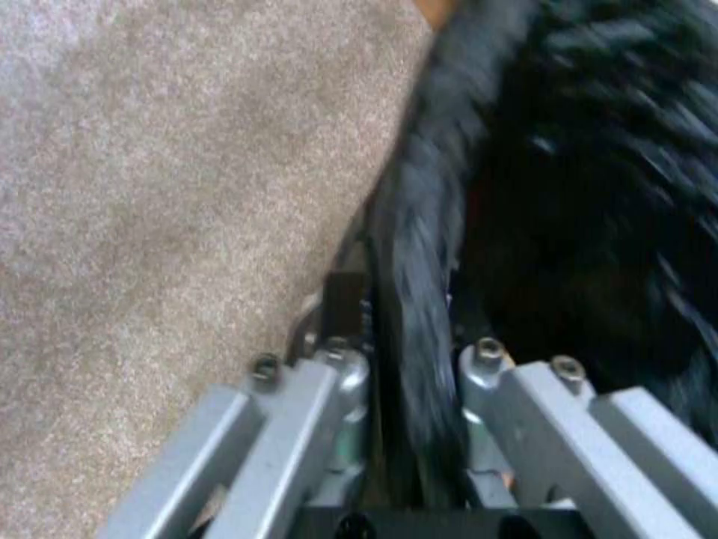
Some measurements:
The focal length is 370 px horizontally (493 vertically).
Of the spot at (68, 380) and the spot at (253, 237), the camera is farther from the spot at (253, 237).
From where the picture was taken, the spot at (117, 114) is about 12.4 inches away.
The distance between the camera and the spot at (95, 272) comes out to 11.0 inches.
Of the spot at (693, 216) and the spot at (57, 74), the one with the larger depth is the spot at (57, 74).
The actual distance between the spot at (253, 237) and the spot at (693, 216) is close to 12.2 inches.
The z-distance from the camera to the spot at (132, 280) is 11.4 inches.
